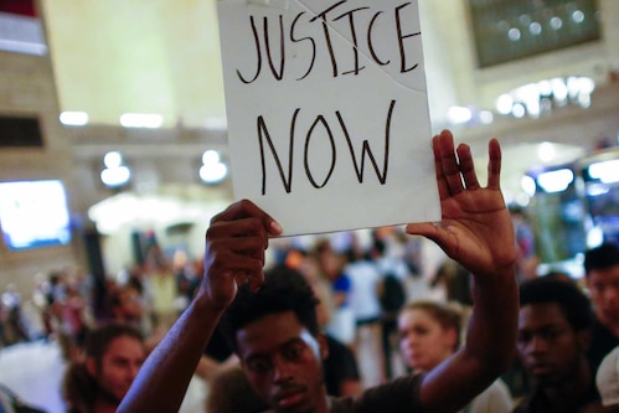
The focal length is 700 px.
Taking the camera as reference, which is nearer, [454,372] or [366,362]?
[454,372]

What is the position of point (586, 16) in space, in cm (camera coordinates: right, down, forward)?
(1013, -691, 2582)

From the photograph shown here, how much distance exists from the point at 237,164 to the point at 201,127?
21.1 meters

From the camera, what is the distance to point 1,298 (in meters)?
14.6

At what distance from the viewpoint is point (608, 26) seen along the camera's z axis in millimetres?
25315

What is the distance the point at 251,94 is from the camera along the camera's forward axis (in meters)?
1.40

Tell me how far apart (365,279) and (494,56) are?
2149 cm

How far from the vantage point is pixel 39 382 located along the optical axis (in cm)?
1015

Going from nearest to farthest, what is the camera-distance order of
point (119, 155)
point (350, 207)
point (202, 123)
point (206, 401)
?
point (350, 207) < point (206, 401) < point (119, 155) < point (202, 123)

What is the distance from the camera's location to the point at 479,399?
2.33 m

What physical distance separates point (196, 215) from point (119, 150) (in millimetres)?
3677

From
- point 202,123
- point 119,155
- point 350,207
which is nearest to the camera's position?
point 350,207

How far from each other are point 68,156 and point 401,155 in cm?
1784

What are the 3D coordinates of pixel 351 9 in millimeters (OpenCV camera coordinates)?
(85, -388, 1417)

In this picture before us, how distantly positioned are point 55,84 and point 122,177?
9.36ft

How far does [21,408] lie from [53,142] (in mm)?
15617

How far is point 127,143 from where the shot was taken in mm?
19662

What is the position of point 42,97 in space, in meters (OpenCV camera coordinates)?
(-6.66, -2.69, 18.00)

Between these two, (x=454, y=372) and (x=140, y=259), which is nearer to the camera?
(x=454, y=372)

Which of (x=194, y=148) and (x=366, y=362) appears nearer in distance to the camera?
(x=366, y=362)

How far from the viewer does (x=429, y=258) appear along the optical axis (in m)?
20.3

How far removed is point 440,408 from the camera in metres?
1.67

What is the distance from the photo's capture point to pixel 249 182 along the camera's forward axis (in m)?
1.36
